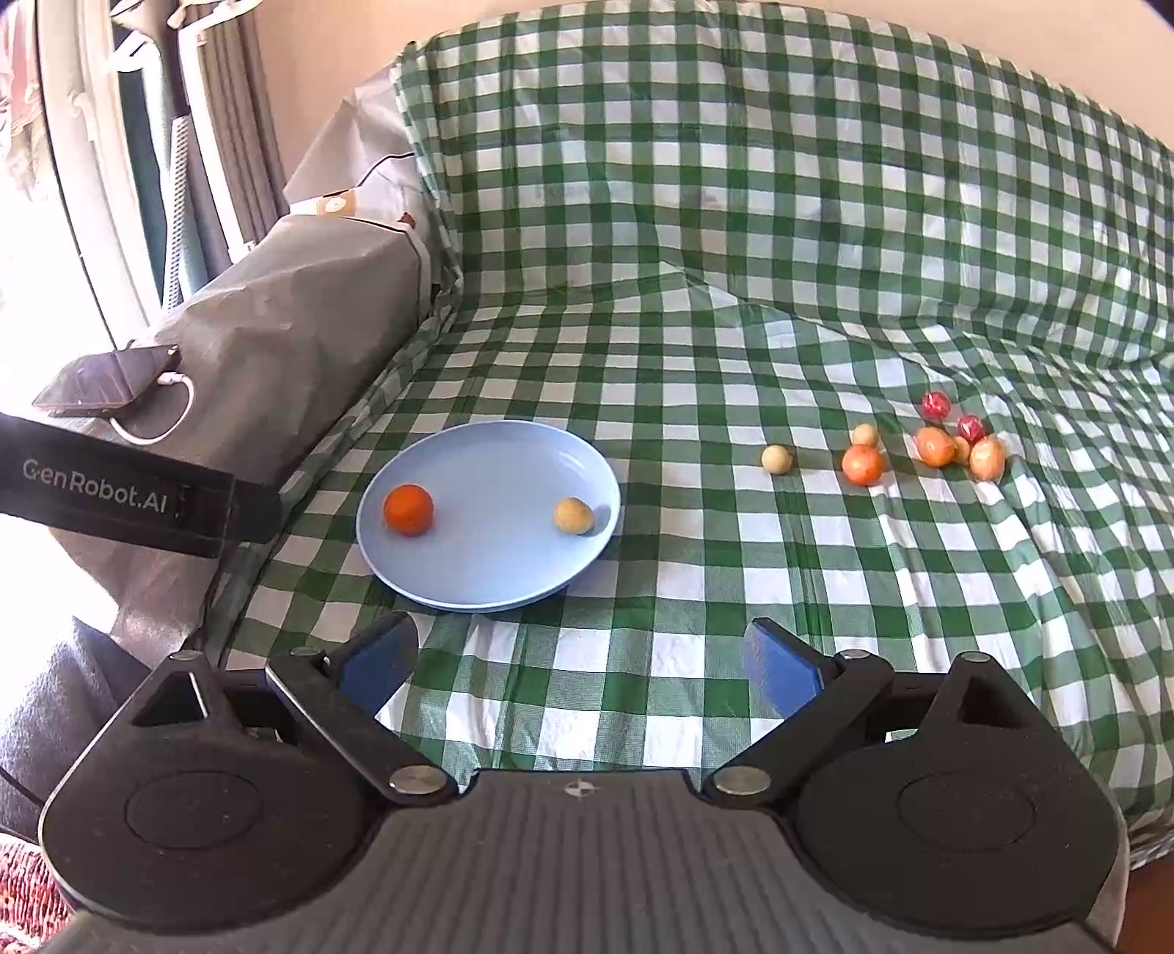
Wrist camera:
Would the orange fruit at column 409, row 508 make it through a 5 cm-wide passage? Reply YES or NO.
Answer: YES.
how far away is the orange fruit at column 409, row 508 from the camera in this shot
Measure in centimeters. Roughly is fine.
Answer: 40
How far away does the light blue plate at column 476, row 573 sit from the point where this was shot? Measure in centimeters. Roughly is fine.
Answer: 38
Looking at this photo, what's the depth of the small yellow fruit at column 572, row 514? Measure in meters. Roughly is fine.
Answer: 0.39
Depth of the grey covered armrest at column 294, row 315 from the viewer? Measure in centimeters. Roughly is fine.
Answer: 44
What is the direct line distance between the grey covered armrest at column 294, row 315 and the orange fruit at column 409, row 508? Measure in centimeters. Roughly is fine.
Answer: 22
